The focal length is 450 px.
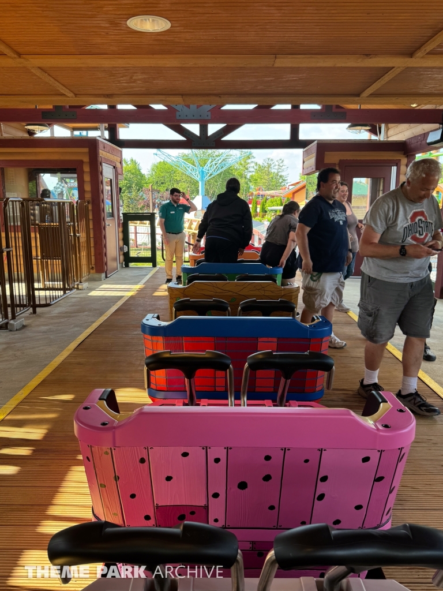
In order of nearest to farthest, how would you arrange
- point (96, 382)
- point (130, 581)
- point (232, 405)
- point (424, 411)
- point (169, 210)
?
point (130, 581)
point (232, 405)
point (424, 411)
point (96, 382)
point (169, 210)

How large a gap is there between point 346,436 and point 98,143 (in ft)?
28.7

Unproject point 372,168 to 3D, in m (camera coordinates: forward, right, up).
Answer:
(8.84, 2.99, 2.51)

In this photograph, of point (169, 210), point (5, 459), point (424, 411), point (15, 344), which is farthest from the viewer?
point (169, 210)

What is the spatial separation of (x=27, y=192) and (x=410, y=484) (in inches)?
411

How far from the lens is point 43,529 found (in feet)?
6.14

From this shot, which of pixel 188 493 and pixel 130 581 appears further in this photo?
pixel 188 493

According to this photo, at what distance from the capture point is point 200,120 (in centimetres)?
692

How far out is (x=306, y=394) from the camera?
225 cm

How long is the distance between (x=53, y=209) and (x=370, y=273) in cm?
559

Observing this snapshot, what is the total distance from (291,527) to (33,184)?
10.9 m

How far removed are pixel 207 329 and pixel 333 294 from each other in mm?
2023

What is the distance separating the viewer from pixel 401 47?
111 inches

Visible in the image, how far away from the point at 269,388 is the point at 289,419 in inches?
53.8

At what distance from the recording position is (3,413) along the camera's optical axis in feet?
9.83

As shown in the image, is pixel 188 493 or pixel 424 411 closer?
pixel 188 493

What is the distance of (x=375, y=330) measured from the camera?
2.96 meters

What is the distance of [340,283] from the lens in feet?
12.8

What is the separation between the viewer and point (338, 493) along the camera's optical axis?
1086 millimetres

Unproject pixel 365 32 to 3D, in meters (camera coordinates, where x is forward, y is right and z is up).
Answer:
(2.57, 0.83, 1.52)

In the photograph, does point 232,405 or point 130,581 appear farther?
point 232,405

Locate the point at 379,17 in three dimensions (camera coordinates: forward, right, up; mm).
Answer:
(2357, 834, 1471)

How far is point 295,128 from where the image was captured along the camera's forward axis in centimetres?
1029
